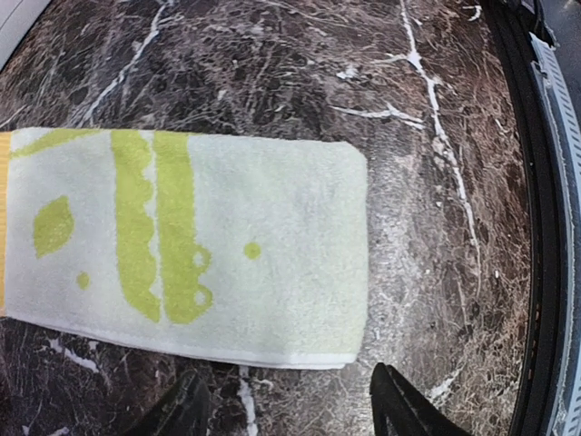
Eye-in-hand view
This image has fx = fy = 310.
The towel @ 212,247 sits 8.5 cm from the gripper's fingertips.
